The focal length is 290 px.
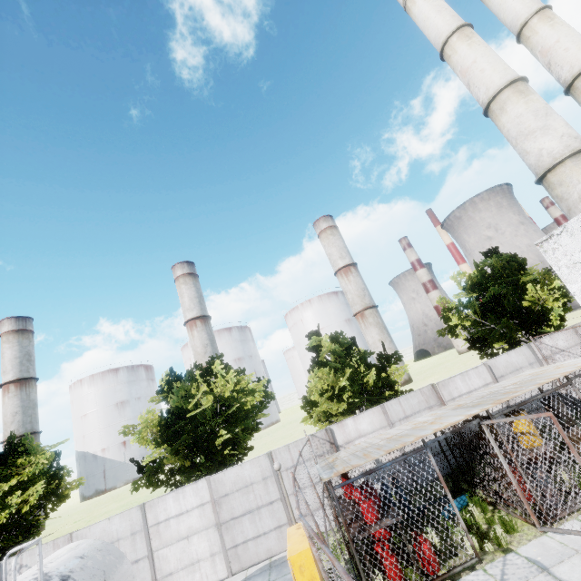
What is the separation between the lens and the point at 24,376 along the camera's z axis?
59.7m

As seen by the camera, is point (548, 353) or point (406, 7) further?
point (406, 7)

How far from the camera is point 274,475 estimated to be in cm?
1296

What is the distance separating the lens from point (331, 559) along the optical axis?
2912 millimetres

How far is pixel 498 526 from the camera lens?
875 cm

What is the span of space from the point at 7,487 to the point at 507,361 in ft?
81.5

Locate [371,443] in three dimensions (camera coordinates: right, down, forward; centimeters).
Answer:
(300, 565, 1073)

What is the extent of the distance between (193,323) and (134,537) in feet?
170

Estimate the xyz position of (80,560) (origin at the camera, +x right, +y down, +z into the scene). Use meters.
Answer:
(-5.21, 6.69, 7.20)

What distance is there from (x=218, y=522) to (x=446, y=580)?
895cm

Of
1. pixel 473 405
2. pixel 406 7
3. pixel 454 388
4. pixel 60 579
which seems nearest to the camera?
pixel 60 579

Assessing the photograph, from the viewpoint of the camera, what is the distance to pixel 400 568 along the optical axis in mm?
8031

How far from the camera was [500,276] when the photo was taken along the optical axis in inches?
752

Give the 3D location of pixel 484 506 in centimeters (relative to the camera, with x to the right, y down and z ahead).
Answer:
(643, 715, 963)

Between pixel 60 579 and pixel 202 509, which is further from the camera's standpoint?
pixel 202 509

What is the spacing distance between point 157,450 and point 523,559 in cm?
1625

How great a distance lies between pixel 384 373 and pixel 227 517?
1014 cm

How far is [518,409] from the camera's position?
9008 mm

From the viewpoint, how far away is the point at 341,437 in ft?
44.9

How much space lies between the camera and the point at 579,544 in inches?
278

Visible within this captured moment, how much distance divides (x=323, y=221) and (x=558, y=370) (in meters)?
63.6

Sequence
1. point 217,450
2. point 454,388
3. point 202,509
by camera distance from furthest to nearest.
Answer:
1. point 217,450
2. point 454,388
3. point 202,509

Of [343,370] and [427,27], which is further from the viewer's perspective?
[427,27]
